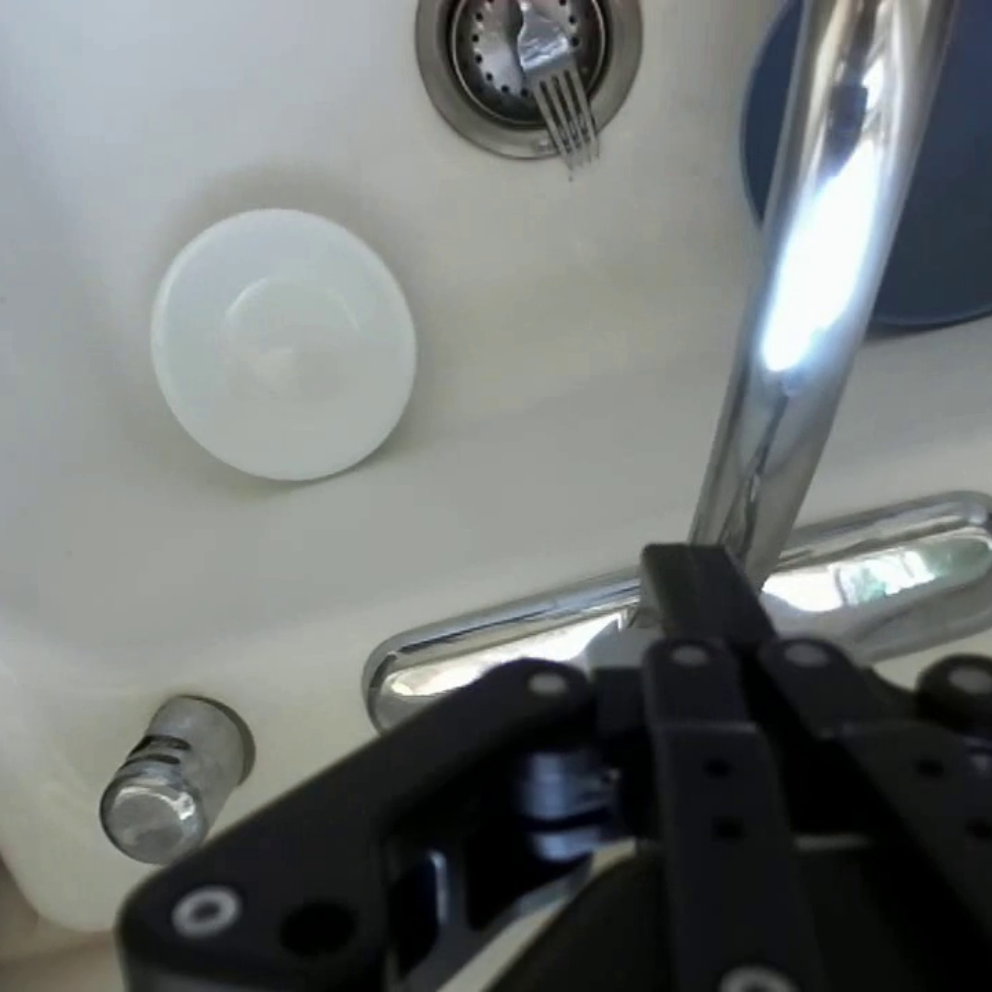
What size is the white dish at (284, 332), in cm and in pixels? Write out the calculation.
Physical span: about 13.7 cm
Edges: (283, 210), (283, 480)
Span in the image = 480 - 210 = 270 px
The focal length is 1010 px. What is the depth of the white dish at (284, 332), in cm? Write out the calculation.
Depth = focal length * physical span / span in the image = 1010 * 13.7 / 270 = 51.2 cm
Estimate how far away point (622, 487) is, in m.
0.43
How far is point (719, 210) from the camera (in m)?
0.52
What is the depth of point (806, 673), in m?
0.12
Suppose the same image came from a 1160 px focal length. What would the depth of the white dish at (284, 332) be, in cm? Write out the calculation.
Depth = focal length * physical span / span in the image = 1160 * 13.7 / 270 = 58.9 cm
